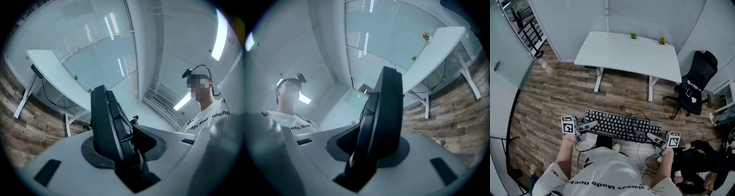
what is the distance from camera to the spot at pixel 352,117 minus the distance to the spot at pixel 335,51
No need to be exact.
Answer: ~1.0 m.
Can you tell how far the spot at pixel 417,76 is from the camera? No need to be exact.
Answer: ~0.5 m.
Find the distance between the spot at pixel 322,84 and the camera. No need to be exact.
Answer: ~2.3 m.
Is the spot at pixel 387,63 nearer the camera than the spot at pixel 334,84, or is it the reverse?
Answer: The spot at pixel 387,63.
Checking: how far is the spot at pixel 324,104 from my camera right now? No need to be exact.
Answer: ~2.6 m.
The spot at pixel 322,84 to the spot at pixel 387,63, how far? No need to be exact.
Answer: ~2.8 m.
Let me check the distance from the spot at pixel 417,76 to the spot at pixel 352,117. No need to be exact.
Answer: ~2.6 m.
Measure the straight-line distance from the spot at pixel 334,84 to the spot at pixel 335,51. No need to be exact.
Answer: ~1.9 m.
